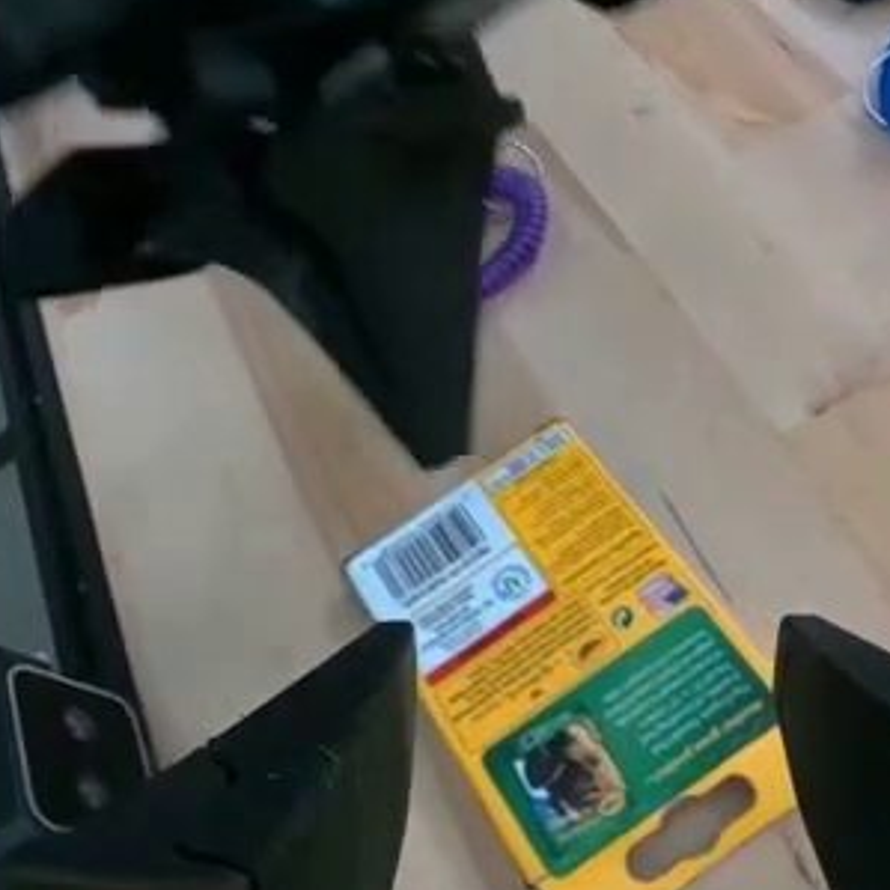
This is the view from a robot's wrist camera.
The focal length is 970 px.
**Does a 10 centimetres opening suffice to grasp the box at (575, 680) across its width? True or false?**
true

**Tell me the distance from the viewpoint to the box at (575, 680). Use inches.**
9.0 inches

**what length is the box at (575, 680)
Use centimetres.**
11.2 centimetres

